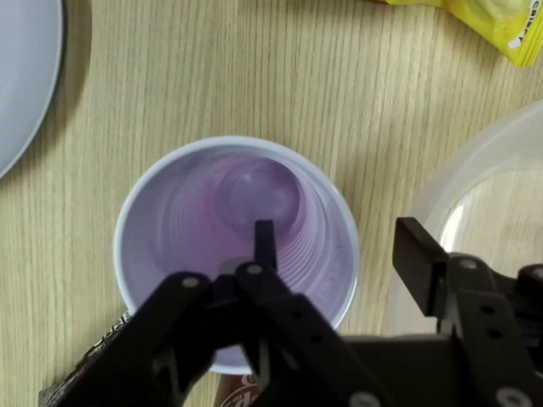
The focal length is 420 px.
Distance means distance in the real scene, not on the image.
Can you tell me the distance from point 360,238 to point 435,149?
0.071 metres

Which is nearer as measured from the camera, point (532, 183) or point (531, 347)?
point (531, 347)

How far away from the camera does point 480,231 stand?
10.66 inches

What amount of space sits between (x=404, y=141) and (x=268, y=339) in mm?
191

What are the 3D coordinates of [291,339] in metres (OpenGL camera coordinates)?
(0.004, -0.028, -0.088)

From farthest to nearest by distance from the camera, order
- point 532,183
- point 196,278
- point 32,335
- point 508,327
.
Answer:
point 32,335, point 532,183, point 196,278, point 508,327

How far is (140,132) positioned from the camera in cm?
26.3

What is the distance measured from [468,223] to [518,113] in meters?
0.071

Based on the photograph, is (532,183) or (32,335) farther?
(32,335)

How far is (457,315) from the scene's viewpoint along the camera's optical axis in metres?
0.098

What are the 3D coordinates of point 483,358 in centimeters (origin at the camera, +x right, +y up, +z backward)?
(4.0, -2.9, -8.1)

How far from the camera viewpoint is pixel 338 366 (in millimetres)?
78

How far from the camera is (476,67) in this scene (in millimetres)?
249

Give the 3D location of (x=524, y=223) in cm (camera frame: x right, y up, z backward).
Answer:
(15.9, -1.2, -26.9)

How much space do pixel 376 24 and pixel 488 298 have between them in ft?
0.630

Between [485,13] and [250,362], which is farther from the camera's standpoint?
[485,13]

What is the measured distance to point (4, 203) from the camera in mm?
275

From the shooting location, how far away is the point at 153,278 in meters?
0.163

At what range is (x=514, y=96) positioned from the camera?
9.87 inches

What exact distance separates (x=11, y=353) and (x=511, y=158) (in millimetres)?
359

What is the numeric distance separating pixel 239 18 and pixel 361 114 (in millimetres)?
93

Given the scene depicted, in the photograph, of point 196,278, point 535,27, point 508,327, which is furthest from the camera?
point 535,27

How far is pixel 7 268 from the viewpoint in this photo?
28.3 cm
